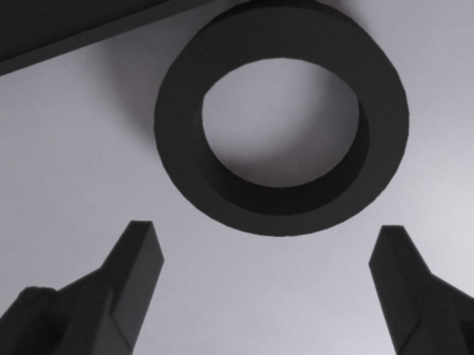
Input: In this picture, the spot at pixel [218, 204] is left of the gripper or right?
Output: Should be left.
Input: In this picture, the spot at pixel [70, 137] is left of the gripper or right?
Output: Should be left.
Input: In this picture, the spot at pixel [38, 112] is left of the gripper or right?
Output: Should be left.
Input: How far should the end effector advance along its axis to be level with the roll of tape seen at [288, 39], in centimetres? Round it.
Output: 5 cm from the fingertips.
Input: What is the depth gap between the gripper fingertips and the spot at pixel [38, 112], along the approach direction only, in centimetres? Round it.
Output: Still 7 cm.
